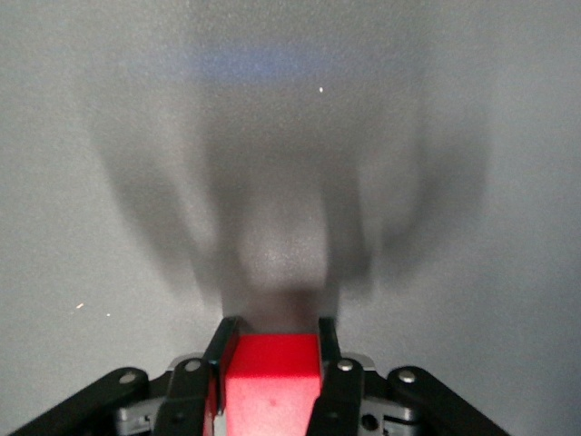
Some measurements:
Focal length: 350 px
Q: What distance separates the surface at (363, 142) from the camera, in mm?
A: The camera is 126 millimeters from the surface at (363, 142).
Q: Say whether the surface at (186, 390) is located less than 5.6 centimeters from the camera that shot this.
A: no
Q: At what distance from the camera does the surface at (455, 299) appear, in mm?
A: It's 153 millimeters away.
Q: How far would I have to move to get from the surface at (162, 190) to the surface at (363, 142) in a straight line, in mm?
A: I'd say 76 millimeters.
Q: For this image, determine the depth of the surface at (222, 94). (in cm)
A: I'd estimate 11.9 centimeters.
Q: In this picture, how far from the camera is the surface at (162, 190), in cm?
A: I'd estimate 13.1 centimeters.
